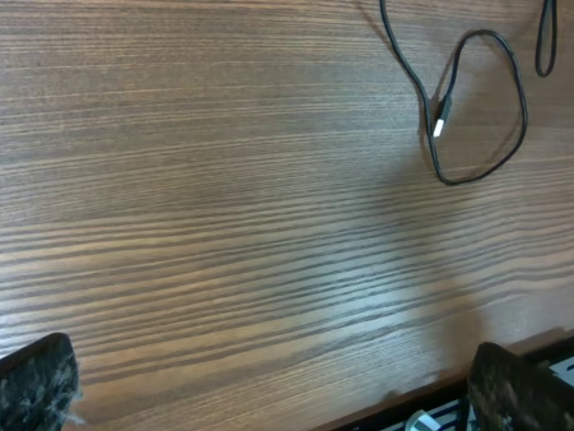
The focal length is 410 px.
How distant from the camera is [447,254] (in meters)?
0.383

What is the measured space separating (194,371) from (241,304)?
6.2 cm

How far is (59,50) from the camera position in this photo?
220mm

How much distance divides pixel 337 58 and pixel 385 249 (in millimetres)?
159

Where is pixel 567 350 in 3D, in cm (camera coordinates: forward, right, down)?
(49.1, 33.0, 15.9)

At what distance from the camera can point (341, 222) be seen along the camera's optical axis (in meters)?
0.325

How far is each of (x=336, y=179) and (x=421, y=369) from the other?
226 millimetres

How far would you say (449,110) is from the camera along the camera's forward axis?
339mm

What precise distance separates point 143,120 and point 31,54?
0.215 feet

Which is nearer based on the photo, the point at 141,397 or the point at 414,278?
the point at 141,397

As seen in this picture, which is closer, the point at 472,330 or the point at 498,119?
the point at 498,119

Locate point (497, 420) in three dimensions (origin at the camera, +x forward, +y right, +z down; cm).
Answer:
(8.6, 4.3, 4.2)

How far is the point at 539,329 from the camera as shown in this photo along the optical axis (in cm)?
47.7

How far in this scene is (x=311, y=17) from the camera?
10.72 inches

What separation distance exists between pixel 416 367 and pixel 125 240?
305mm

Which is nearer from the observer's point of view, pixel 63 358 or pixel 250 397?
pixel 63 358

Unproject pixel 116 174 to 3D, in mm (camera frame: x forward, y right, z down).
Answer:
(248, -104, -25)

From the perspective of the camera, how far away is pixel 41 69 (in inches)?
8.61

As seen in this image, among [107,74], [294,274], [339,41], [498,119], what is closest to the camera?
[107,74]

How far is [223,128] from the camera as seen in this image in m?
0.268

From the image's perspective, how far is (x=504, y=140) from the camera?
375mm

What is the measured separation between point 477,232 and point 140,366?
0.314 metres

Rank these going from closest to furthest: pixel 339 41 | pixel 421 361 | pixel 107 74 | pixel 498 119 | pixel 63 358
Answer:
pixel 63 358 → pixel 107 74 → pixel 339 41 → pixel 498 119 → pixel 421 361
